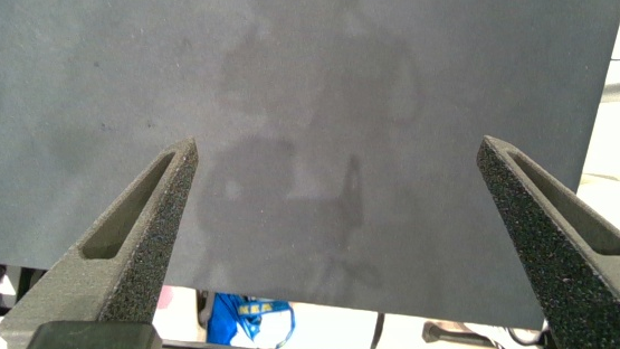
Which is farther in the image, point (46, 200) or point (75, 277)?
point (46, 200)

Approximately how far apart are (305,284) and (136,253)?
0.243m

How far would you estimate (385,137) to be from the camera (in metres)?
0.302

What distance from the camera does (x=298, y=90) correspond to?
0.286 m

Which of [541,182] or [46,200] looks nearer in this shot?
[541,182]

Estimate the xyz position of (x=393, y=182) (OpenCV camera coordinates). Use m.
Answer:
(0.071, 0.007, 0.308)

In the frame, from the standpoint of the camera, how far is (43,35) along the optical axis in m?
0.252

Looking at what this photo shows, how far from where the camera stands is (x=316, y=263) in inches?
12.05

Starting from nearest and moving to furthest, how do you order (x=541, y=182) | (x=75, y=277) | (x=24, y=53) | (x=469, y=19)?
(x=75, y=277) < (x=541, y=182) < (x=24, y=53) < (x=469, y=19)

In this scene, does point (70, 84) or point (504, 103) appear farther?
point (504, 103)

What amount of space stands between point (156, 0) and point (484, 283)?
361 millimetres

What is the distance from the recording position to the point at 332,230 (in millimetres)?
305

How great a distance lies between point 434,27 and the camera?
298mm

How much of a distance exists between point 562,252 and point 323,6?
0.252 m

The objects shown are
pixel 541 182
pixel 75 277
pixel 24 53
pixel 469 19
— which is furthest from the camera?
pixel 469 19

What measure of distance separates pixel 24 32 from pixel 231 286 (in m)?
0.242

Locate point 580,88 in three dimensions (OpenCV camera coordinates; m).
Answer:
(0.243, -0.077, 0.326)

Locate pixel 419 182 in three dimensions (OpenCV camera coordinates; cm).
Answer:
(9.3, 0.7, 31.2)

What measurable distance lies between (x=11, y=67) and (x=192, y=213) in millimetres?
164

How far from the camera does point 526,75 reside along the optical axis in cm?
31.6

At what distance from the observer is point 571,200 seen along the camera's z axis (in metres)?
0.092

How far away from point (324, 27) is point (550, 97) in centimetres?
21.1

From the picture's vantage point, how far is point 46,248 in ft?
0.887
